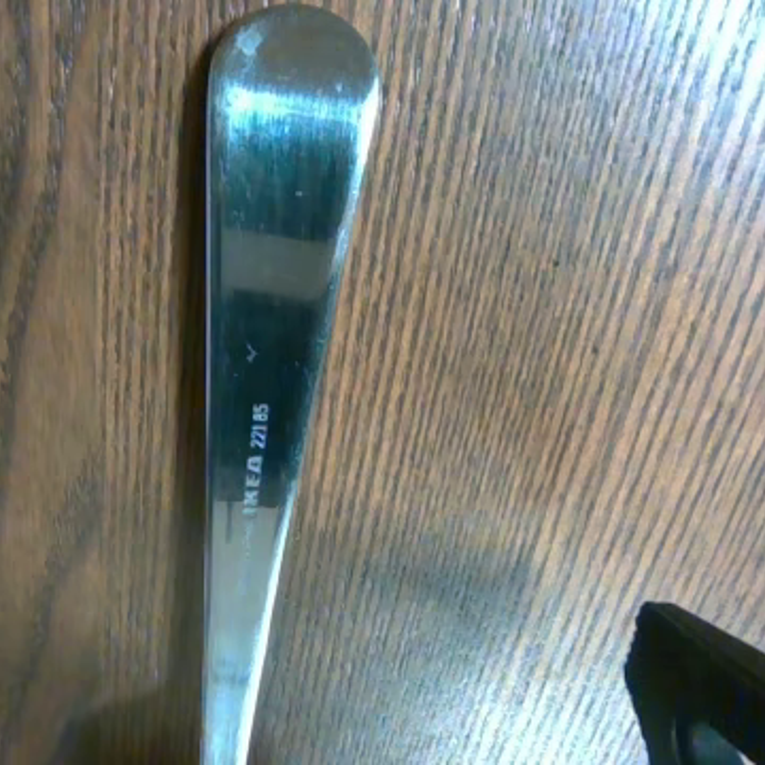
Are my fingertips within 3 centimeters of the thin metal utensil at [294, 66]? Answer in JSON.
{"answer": false}
